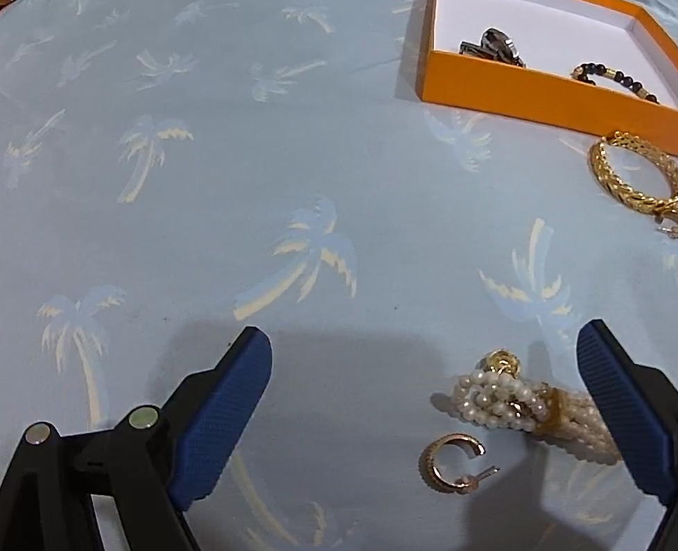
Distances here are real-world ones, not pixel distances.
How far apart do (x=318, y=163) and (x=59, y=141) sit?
5.89 inches

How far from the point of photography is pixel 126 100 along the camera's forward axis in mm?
207

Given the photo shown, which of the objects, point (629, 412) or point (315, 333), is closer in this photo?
point (629, 412)

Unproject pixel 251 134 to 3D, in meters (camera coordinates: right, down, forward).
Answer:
(-0.043, -0.065, 0.191)

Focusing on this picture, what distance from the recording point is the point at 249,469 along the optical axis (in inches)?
4.53

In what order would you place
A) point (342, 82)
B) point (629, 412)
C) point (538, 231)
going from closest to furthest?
point (629, 412)
point (538, 231)
point (342, 82)

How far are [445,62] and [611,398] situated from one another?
0.170m

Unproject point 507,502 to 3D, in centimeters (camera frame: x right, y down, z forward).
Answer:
(4.5, 7.0, 10.7)

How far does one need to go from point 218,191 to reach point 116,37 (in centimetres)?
20.1

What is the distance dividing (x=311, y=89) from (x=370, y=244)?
0.105m

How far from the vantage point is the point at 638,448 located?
0.219 feet

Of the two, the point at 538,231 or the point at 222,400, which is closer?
the point at 222,400

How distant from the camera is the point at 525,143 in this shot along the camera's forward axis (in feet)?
0.630

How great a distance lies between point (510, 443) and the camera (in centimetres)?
11.7

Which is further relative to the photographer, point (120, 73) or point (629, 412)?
point (120, 73)

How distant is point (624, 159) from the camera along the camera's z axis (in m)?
0.188

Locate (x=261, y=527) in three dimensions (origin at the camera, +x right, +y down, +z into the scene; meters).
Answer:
(-0.025, 0.073, 0.106)

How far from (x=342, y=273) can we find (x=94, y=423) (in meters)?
0.103

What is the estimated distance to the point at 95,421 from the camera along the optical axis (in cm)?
11.9

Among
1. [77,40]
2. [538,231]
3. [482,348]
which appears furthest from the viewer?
[77,40]

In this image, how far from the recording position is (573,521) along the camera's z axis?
10.0 centimetres

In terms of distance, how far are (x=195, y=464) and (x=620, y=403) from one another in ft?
0.294

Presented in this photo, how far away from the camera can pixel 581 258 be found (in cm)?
15.4
